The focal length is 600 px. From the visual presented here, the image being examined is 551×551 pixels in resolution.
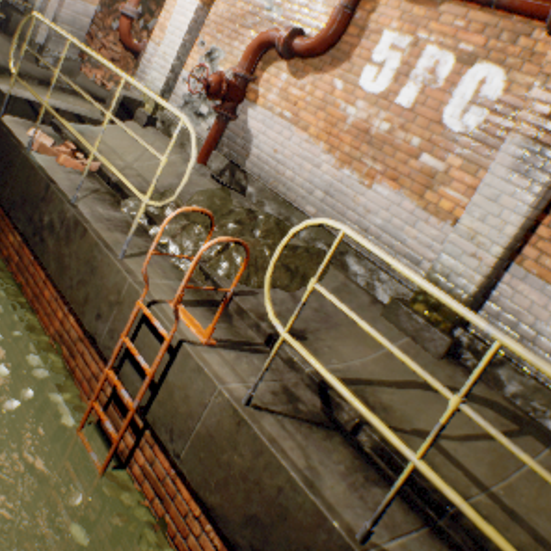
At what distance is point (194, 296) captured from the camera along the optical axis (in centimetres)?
496

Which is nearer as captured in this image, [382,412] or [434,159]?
[382,412]

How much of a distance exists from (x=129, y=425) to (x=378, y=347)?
2.15 m

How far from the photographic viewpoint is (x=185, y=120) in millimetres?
4464

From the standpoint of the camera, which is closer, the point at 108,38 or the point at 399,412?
the point at 399,412

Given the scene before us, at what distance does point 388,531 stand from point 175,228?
320 centimetres

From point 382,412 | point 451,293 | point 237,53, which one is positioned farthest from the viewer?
point 237,53

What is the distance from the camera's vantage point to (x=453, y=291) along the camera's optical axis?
5.29m

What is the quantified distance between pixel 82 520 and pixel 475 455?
306cm

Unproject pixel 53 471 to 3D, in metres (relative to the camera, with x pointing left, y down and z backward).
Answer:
(2.02, 1.74, -5.27)

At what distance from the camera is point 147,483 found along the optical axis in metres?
4.44

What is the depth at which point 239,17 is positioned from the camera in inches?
289

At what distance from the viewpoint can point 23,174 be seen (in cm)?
599

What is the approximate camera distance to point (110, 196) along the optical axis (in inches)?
241

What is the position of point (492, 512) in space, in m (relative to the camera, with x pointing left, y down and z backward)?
(-1.26, 1.42, -4.09)

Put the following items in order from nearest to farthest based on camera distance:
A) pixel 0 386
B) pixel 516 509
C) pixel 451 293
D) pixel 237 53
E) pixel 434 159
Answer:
pixel 516 509
pixel 451 293
pixel 434 159
pixel 0 386
pixel 237 53

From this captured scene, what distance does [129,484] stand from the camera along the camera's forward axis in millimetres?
4501

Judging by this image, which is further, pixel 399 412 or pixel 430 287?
pixel 399 412

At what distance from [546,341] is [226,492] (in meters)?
2.75

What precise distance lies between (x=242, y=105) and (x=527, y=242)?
3639mm

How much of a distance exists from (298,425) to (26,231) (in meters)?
3.53

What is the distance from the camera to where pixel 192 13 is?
761 centimetres

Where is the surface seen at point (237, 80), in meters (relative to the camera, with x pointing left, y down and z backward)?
(0.50, -2.37, -7.04)
